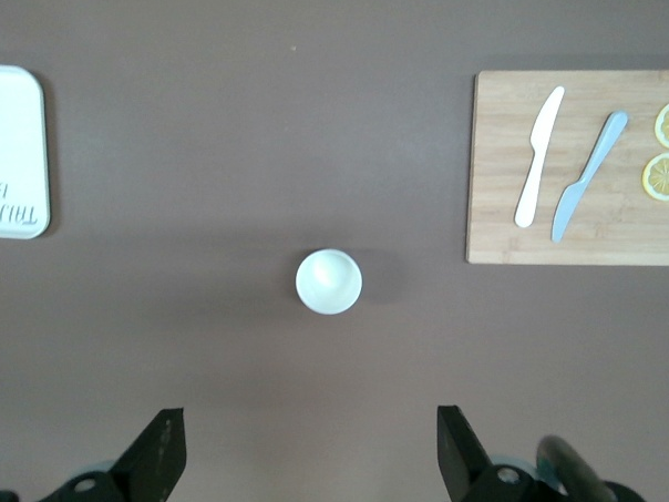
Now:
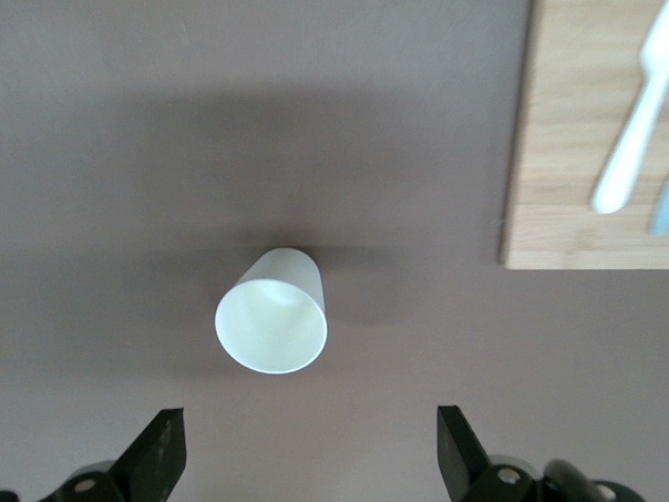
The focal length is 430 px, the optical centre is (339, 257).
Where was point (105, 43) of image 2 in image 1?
[243, 128]
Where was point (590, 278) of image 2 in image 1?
[522, 271]
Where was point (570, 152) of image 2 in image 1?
[499, 191]
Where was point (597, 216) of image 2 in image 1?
[519, 230]
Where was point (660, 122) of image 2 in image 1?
[546, 176]
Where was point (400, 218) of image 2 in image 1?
[403, 230]
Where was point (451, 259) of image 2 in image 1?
[435, 257]
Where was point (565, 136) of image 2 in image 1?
[495, 183]
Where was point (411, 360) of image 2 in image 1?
[411, 329]
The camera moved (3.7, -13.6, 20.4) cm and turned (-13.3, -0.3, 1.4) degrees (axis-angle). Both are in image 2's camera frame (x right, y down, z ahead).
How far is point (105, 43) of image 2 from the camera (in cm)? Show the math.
Match in image 1: (243, 128)
Lens distortion: small
With the camera's turn undone = (243, 128) rotated by (13.3, 0.3, -1.4) degrees = (231, 12)
Parallax in x = 231 - 105 = 126 px
Pixels from centre = 231 - 339 = -108 px
Depth = (focal length * move right - pixels from centre * move ahead) / parallax = (430 * 3.7 - (-108) * 20.4) / 126 = (1591 - (-2203.2)) / 126 = 3794.2 / 126 = 30.1 cm
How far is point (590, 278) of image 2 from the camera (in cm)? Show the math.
Match in image 1: (522, 271)
Lens distortion: small
With the camera's turn undone = (522, 271) rotated by (13.3, 0.3, -1.4) degrees = (528, 165)
Parallax in y = 165 - 278 = -113 px
Pixels from centre = 165 - 257 = -92 px
Depth = (focal length * move down - pixels from centre * move ahead) / parallax = (430 * (-13.6) - (-92) * 20.4) / (-113) = (-5848 - (-1876.8)) / (-113) = -3971.2 / (-113) = 35.1 cm
